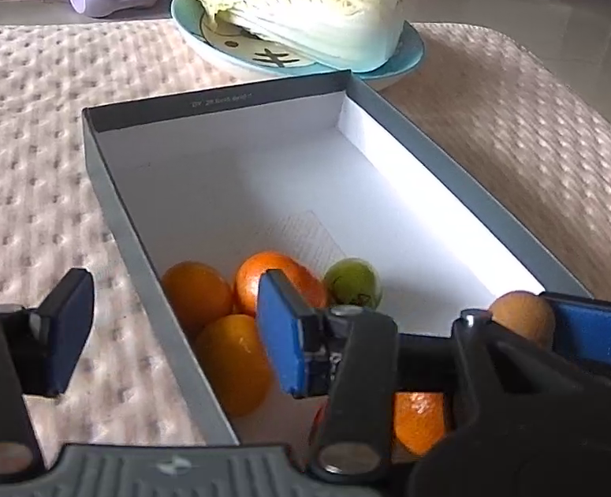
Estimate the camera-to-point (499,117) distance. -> The camera is separated from point (499,117) by 452 mm.
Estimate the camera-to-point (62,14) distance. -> The camera is separated from point (62,14) by 1442 mm.
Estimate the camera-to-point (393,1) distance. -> The camera is separated from point (393,1) by 404 mm.
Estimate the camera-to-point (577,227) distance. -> The camera is separated from point (577,227) by 364 mm.
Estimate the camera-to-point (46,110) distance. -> The camera is separated from point (46,110) by 344 mm.
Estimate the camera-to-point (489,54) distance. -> The camera is separated from point (489,54) by 546 mm.
